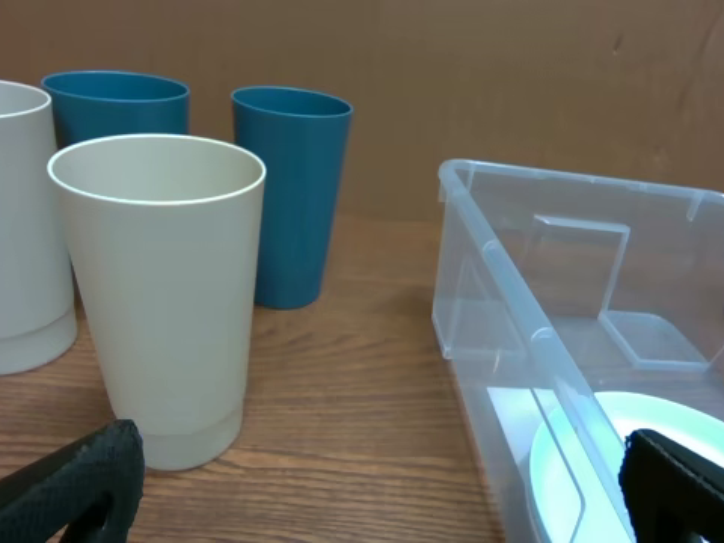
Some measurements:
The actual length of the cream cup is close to 7 inches.
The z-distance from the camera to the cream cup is 8 inches.
